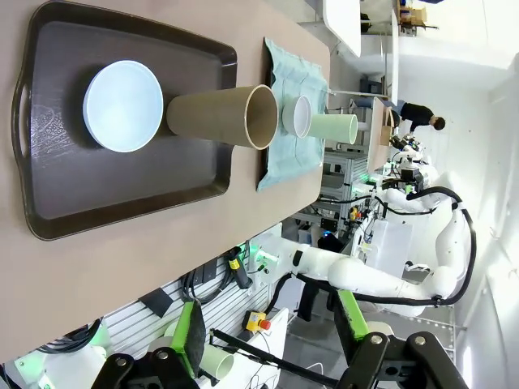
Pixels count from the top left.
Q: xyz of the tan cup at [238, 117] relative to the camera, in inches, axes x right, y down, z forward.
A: (-1.0, -4.0, 13.9)
